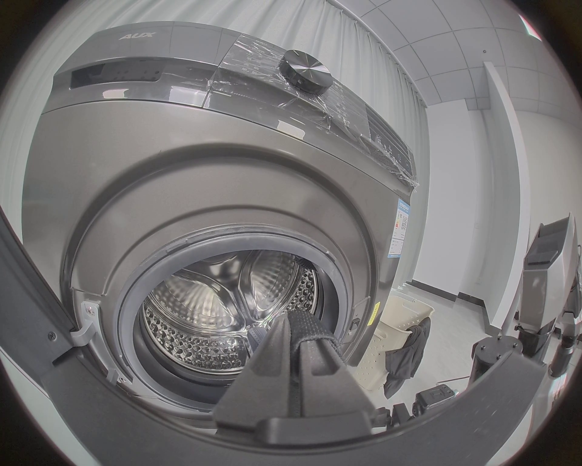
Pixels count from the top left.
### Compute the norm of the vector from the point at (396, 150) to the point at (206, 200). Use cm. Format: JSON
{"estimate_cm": 29.5}

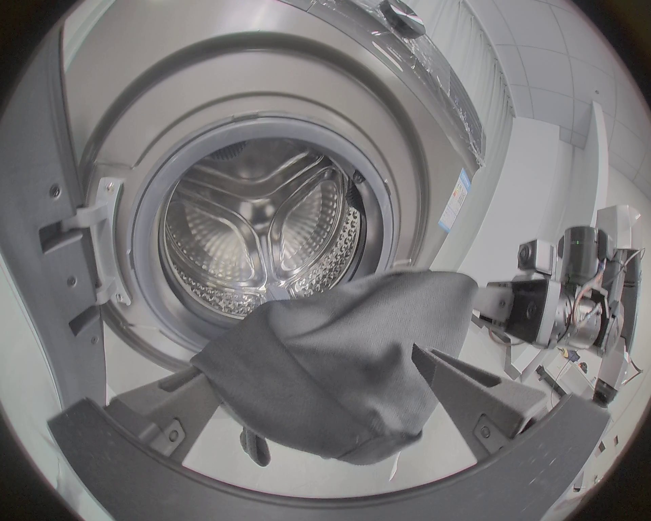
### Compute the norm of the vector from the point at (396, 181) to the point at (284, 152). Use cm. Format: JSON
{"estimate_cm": 31.5}

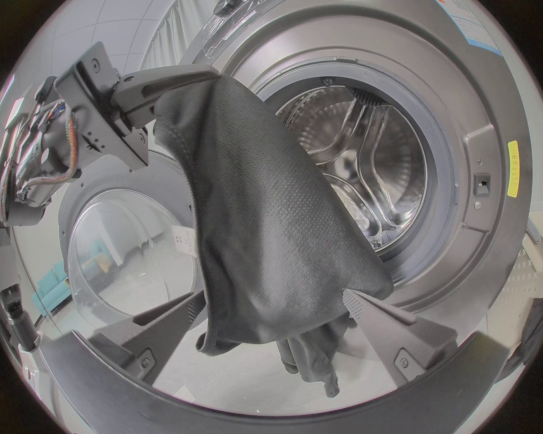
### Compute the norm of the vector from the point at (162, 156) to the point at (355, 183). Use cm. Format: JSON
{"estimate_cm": 48.3}

